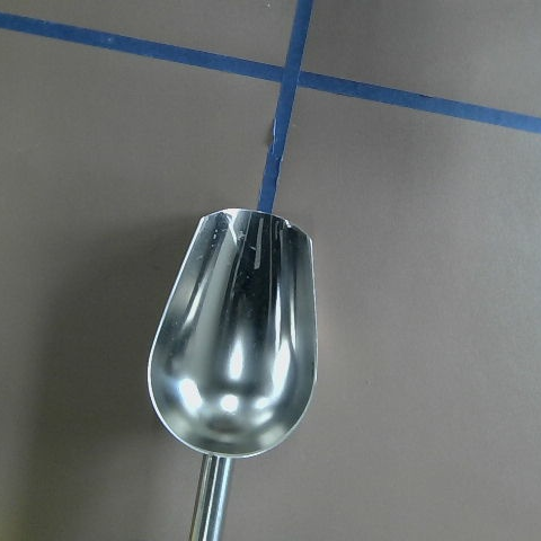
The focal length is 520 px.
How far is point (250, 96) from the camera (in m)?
0.34
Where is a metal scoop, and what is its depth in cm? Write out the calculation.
Position in the image: (232, 363)
Edge pixels: (149, 375), (315, 375)
Size in pixels = 315 − 149 = 166 px
Physical size ≈ 9.8 cm
Depth = focal length × physical size / size in pixels = 520 × 9.8 / 166 = 30.7 cm
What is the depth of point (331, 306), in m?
0.35
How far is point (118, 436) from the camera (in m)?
0.35
